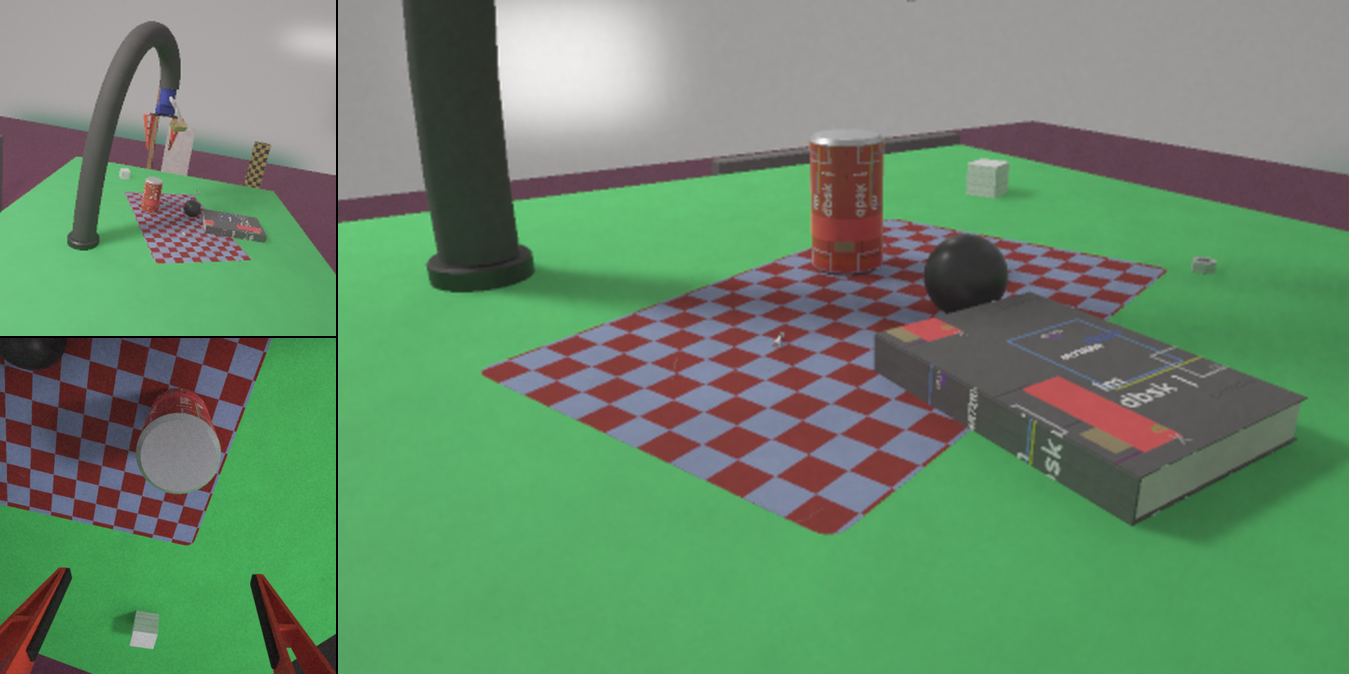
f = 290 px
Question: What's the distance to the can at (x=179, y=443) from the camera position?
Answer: Approximately 21.7 cm

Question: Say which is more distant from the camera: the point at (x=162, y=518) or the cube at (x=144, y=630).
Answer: The cube at (x=144, y=630)

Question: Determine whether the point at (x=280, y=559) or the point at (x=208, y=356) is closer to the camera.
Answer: The point at (x=208, y=356)

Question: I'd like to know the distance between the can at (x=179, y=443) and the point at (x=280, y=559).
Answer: Approximately 29.1 cm

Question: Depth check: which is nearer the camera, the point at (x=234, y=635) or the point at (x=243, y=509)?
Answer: The point at (x=243, y=509)

